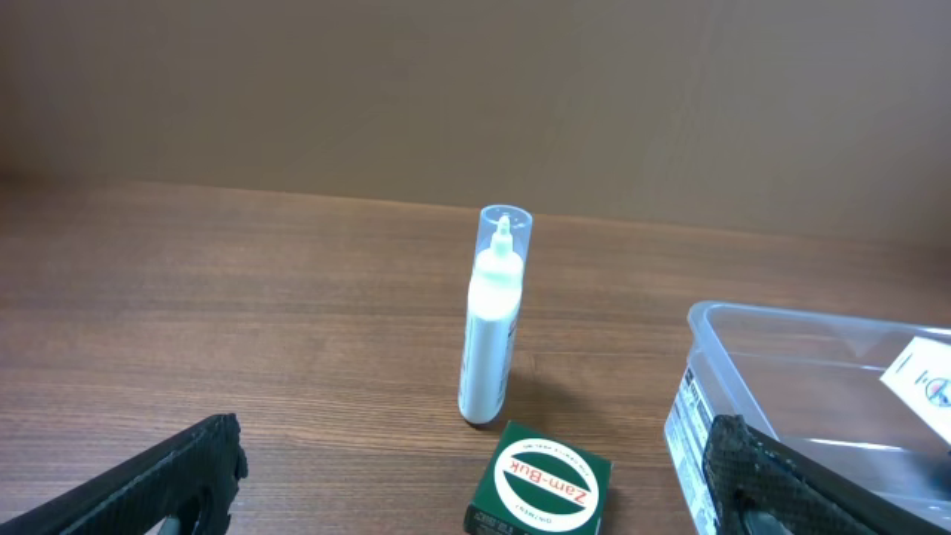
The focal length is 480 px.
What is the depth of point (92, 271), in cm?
42.6
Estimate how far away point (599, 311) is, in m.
0.45
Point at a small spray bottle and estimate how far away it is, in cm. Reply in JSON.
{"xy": [494, 283], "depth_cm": 27.2}
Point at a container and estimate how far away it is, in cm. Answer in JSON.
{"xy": [788, 366], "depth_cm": 30.7}
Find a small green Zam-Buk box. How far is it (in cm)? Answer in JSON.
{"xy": [543, 485], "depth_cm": 25.6}
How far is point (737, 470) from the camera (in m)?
0.08
